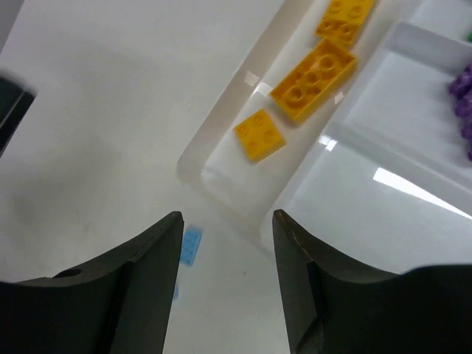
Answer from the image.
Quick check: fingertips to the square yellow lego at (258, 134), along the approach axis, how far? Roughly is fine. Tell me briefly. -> Close to 0.10 m.
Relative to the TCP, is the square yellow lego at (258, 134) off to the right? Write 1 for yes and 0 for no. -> 1
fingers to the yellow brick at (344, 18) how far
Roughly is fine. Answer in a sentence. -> The fingertips are 0.18 m from the yellow brick at (344, 18).
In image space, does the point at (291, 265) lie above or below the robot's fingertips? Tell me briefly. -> The point at (291, 265) appears below the robot's fingertips in the picture.
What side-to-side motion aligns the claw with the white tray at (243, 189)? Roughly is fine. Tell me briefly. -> 0.01 m right, more or less.
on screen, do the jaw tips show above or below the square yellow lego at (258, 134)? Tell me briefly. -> In the picture, the jaw tips are below the square yellow lego at (258, 134).
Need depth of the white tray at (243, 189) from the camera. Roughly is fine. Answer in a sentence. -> I'd estimate 0.25 m.
